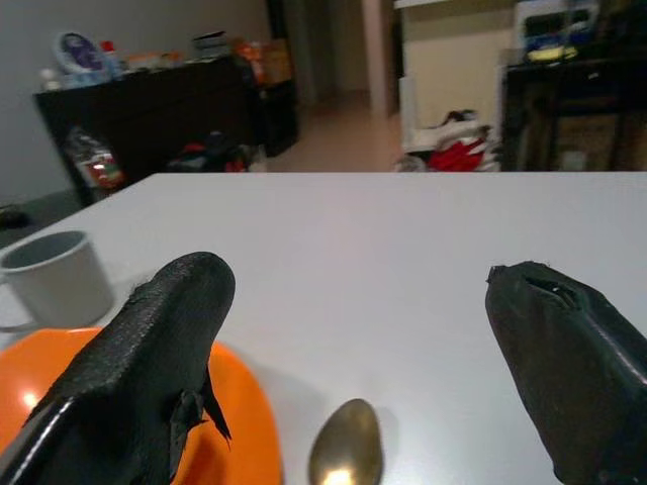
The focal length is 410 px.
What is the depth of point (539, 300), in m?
0.078
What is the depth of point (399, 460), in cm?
24.4
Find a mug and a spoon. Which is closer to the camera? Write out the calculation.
Mug: pixel (50, 278), depth ~ 37.0 cm
Spoon: pixel (345, 456), depth ~ 23.4 cm
Compare the depths: 23.4 < 37.0
Answer: spoon
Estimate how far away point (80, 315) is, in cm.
39.7
